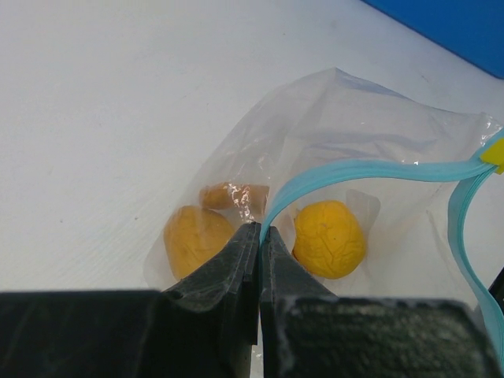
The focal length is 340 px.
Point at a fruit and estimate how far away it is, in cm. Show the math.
Location: (330, 246)
Edges: (329, 201), (329, 278)
Apparent size = 278 - 201 = 77 px
Real size ≈ 6.4 cm
Depth = focal length · real size / apparent size = 340 · 6.4 / 77 = 28.3 cm
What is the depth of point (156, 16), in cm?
43.0
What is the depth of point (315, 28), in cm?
45.5
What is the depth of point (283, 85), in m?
0.414
